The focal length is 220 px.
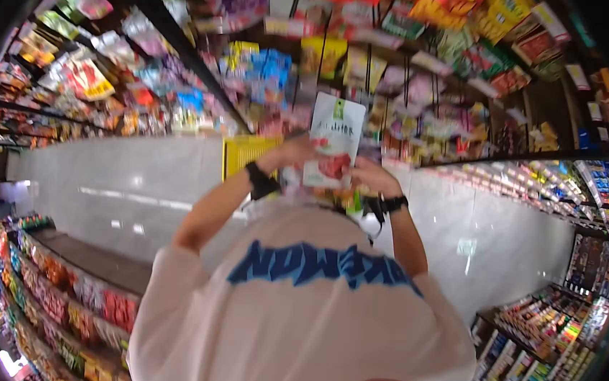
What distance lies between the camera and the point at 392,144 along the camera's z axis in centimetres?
142.0

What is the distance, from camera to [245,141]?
53.62 inches

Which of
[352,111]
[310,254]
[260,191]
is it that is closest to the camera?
[310,254]

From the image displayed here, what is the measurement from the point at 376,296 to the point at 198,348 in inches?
7.16

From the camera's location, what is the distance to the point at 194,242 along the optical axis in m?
0.349

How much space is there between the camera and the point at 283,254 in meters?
0.254

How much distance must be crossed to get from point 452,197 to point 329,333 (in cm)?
199.7

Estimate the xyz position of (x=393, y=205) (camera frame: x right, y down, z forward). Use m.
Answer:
(0.215, 0.034, 0.506)

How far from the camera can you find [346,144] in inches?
20.97

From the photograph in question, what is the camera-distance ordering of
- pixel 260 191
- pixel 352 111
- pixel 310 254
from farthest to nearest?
1. pixel 352 111
2. pixel 260 191
3. pixel 310 254

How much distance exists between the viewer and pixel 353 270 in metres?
0.233

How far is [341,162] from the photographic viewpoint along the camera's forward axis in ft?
1.696

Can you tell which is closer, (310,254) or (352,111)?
(310,254)

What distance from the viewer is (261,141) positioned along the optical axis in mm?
1366

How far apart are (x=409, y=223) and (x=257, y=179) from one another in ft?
1.179

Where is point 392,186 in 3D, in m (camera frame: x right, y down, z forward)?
(0.207, -0.013, 0.497)

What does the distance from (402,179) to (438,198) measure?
42.5 centimetres

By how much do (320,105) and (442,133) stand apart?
765 mm

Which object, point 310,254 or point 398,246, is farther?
point 398,246

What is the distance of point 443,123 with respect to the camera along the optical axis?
800 mm

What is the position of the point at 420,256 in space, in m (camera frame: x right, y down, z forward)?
(0.263, 0.143, 0.434)

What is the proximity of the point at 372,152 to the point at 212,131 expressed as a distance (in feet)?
3.332
